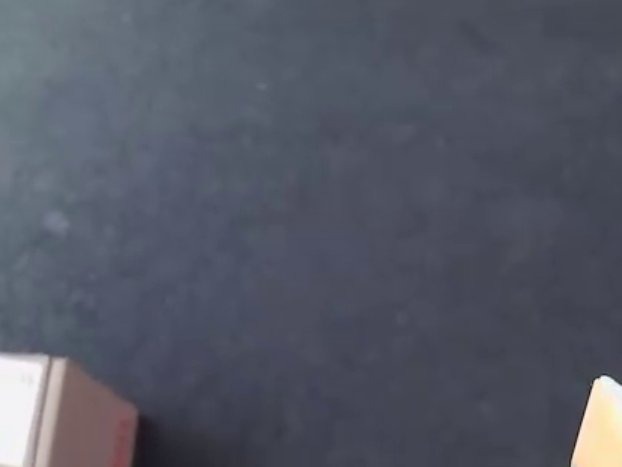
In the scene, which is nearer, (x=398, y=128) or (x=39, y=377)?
(x=39, y=377)

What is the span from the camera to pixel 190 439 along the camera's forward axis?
1.296 ft

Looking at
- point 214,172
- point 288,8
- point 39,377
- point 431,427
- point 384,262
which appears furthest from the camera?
point 288,8

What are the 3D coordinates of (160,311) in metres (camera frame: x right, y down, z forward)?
(-0.079, 0.040, 0.429)

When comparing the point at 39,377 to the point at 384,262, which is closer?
the point at 39,377

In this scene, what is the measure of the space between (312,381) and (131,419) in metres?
0.092

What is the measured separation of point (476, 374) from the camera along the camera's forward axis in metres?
0.384

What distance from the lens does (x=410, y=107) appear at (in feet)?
1.505

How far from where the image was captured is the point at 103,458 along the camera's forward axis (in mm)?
365

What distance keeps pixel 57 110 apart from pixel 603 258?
340mm

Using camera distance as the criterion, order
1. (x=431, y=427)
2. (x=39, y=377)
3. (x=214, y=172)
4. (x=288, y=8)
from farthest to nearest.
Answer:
(x=288, y=8)
(x=214, y=172)
(x=431, y=427)
(x=39, y=377)

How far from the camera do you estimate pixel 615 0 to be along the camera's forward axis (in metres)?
0.471

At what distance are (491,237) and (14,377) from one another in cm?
24.1

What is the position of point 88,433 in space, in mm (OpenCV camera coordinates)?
(-99, 89, 352)

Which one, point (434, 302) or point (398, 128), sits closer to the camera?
point (434, 302)

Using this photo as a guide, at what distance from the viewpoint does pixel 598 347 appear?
379mm

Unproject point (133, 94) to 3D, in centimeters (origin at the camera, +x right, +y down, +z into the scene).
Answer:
(-10.9, -8.7, 50.0)

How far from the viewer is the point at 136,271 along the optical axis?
1.450ft

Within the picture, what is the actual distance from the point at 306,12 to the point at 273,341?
215 mm

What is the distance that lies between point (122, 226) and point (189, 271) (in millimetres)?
52

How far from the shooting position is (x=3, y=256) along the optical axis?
463mm

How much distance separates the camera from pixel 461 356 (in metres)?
0.390

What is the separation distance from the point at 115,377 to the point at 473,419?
183mm
